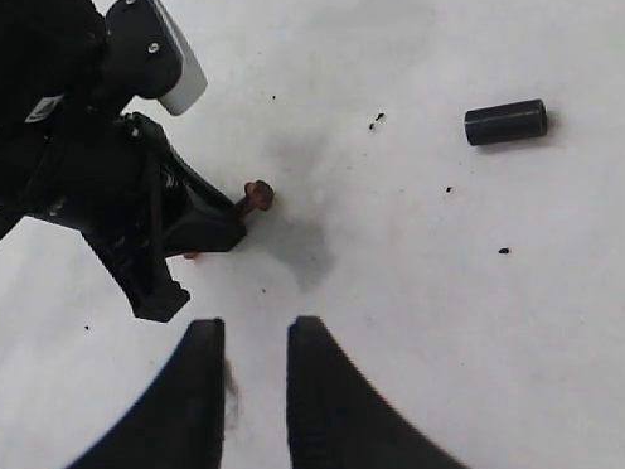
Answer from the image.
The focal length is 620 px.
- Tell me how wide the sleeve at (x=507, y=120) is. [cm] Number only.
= 1.7
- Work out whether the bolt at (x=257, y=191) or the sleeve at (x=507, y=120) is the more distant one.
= bolt
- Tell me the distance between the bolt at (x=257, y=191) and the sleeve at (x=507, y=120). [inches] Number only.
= 5.6
